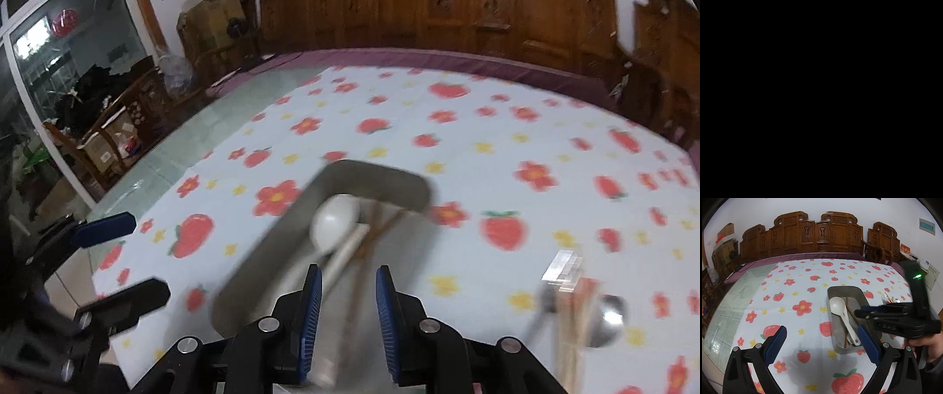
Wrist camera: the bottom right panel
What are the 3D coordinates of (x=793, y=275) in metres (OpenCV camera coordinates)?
(-0.158, -0.135, 0.476)

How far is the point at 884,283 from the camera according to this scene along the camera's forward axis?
44.8 centimetres

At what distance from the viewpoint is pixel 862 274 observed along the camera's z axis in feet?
1.64

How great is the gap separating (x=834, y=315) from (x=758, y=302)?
318 millimetres

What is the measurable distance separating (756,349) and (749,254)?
1.78 metres

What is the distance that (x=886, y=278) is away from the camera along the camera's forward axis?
494 millimetres

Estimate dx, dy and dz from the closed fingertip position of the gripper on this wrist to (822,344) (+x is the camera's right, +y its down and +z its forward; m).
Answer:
(0.001, 0.081, 0.096)

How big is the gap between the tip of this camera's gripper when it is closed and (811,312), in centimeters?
17.6

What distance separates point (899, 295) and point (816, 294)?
1.441 feet

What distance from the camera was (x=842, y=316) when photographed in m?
0.27

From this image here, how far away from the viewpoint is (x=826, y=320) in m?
0.28

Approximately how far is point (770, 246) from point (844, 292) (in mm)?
1405

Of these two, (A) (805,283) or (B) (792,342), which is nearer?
(B) (792,342)

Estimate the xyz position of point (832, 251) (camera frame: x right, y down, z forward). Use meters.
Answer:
(0.143, -0.689, 1.171)

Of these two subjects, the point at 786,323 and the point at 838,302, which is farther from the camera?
the point at 838,302

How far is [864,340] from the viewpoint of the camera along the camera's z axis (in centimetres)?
9.1

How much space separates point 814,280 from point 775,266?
375 millimetres

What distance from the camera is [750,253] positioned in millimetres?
1070

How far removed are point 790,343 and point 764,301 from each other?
227mm

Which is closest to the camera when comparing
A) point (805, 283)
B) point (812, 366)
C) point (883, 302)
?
point (812, 366)

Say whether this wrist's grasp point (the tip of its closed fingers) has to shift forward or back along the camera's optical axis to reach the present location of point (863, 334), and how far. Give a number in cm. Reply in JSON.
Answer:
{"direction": "back", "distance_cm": 3.5}

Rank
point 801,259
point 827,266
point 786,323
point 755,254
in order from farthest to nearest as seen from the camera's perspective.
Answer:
point 755,254, point 801,259, point 827,266, point 786,323

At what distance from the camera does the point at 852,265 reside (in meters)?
0.58

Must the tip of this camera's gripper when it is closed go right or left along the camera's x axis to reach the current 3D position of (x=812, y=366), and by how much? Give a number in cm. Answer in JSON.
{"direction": "left", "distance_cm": 2.3}

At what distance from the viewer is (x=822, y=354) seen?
205 millimetres

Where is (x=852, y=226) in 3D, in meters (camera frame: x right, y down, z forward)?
(0.428, -1.071, 0.961)
